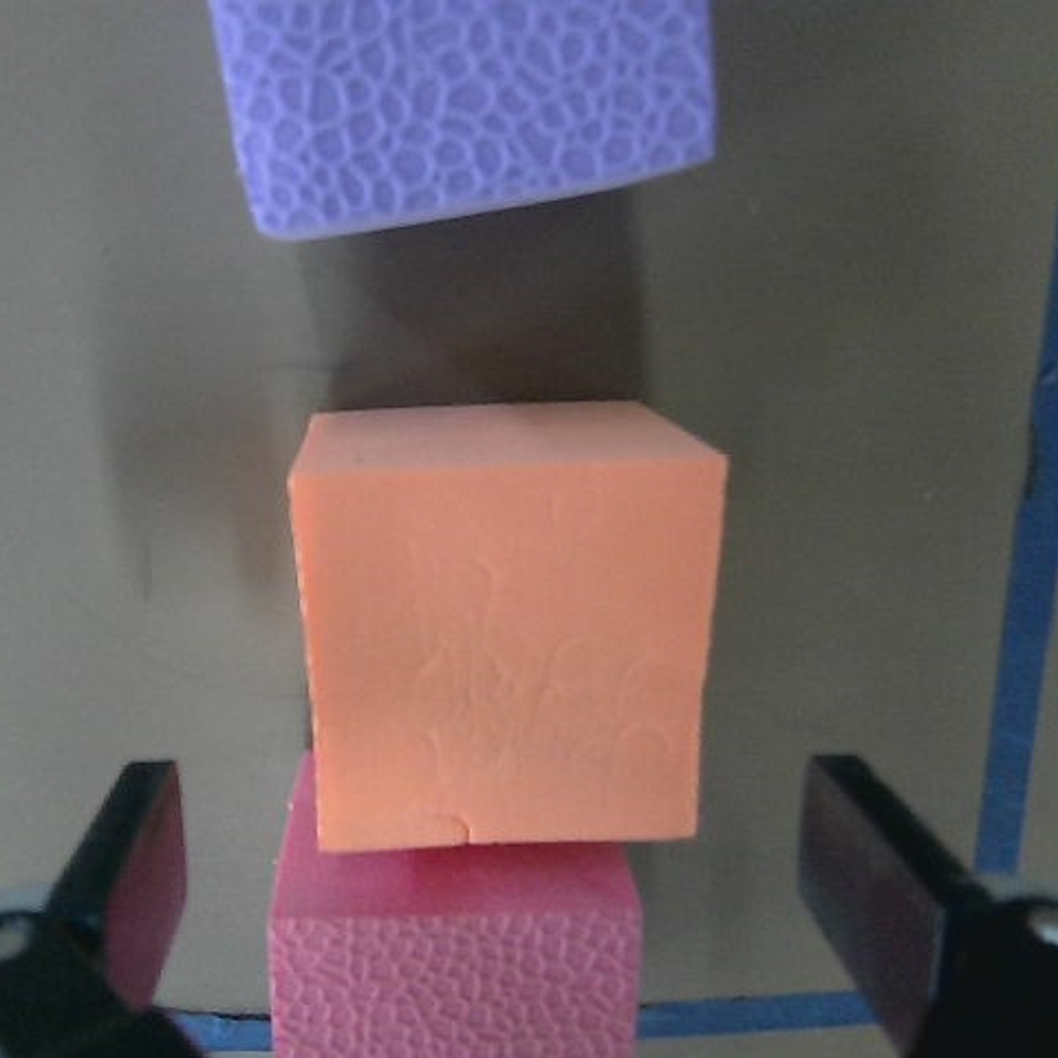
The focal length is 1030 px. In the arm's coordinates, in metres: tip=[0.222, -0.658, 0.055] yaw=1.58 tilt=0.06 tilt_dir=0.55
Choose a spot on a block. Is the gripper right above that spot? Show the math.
Block: at (382, 111)
Spot straight below the gripper: (491, 775)
Error right in the picture ≈ -0.014 m
Error up in the picture ≈ 0.095 m
Picture right, in the arm's axes = (cos(yaw), sin(yaw)) = (cos(1.58), sin(1.58)) = (-0.009, 1.000)
Picture up, in the arm's axes = (-sin(yaw), cos(yaw)) = (-1.000, -0.009)
Move = error right × picture right + error up × picture up = -0.014 × (-0.009, 1.000) + 0.095 × (-1.000, -0.009) = (-0.095, -0.015) m
Goal = tip + move = (0.222, -0.658) + (-0.095, -0.015) = (0.127, -0.673) m
Distance to move = √((-0.095)² + (-0.015)²) = 0.096 m
Lined up (within 0.02 m)? 0.096 ≥ 0.02, so no
